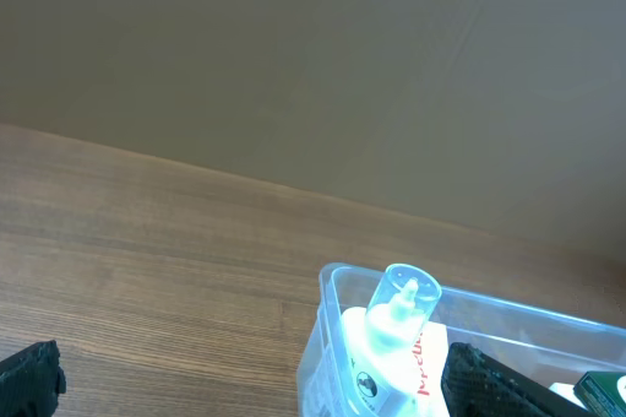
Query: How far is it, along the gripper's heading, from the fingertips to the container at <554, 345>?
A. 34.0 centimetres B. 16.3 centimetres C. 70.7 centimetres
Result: B
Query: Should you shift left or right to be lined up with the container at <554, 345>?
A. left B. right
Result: B
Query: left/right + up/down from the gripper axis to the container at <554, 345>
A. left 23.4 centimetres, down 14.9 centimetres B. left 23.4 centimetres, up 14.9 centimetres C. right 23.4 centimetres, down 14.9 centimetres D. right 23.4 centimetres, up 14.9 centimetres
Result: C
